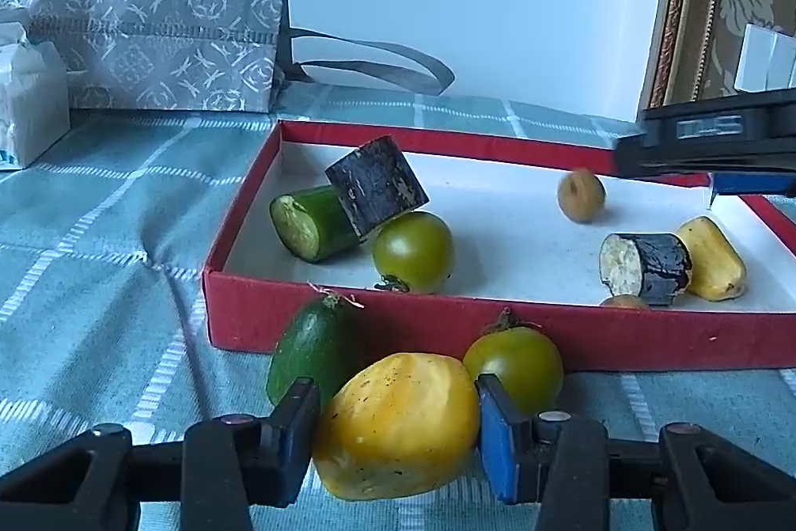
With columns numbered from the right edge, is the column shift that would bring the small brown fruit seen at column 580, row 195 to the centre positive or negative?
positive
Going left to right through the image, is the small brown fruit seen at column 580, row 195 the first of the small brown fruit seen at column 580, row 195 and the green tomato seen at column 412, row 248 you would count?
no
